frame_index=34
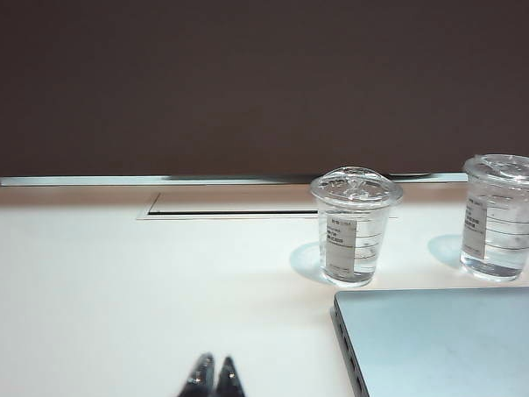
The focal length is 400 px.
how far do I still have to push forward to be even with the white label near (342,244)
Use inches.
approx. 11.0 inches
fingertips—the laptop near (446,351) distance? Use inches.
approx. 11.5 inches
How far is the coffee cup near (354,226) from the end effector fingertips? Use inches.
approx. 12.7 inches
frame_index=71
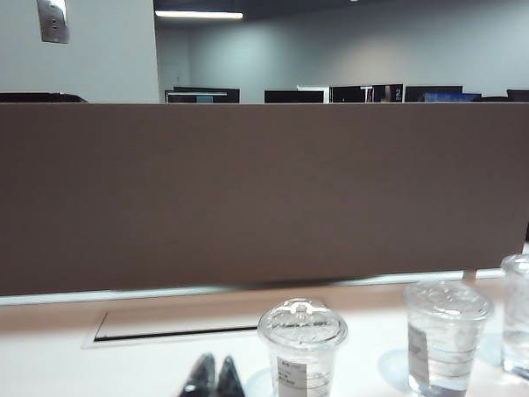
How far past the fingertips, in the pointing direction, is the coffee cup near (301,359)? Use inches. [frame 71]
approx. 8.5 inches
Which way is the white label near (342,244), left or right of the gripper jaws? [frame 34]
right
